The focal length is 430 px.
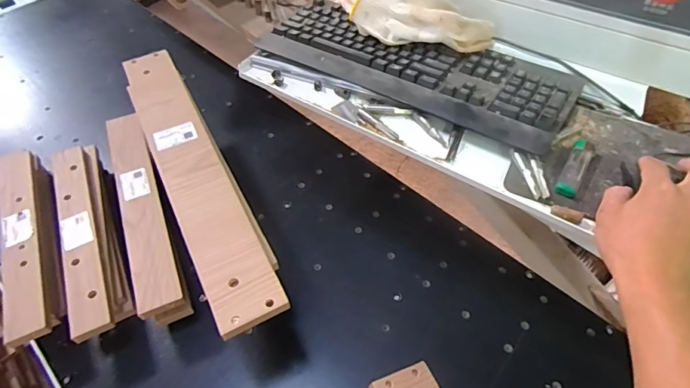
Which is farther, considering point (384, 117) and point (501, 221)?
point (501, 221)

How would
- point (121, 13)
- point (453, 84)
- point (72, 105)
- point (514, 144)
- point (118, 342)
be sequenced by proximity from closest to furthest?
point (514, 144), point (453, 84), point (118, 342), point (72, 105), point (121, 13)

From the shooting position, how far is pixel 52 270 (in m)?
0.629

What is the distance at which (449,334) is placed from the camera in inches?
24.41

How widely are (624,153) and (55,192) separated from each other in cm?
83.9

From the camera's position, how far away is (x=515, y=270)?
674 millimetres

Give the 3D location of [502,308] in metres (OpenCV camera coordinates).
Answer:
(0.233, 0.170, 0.640)

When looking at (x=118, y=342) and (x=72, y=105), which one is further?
(x=72, y=105)

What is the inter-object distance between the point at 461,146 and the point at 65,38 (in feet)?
3.749

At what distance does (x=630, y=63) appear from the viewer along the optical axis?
1.819 feet

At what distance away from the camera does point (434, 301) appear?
649 millimetres

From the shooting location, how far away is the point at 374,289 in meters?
0.661

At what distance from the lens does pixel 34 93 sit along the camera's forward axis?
1.008 m

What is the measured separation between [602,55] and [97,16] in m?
1.213

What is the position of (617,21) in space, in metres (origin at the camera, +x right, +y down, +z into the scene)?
(0.336, -0.213, 0.535)

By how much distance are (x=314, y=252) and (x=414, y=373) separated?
24.5 centimetres

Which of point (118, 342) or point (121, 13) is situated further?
point (121, 13)

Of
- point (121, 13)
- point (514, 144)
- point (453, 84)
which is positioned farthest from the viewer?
point (121, 13)

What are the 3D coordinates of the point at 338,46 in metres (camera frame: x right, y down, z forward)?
(-0.009, -0.218, 0.630)

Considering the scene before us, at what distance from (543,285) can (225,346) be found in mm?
483

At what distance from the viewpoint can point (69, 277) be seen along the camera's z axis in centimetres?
61.2

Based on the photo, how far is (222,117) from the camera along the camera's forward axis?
0.901 m

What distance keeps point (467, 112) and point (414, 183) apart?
1535 mm
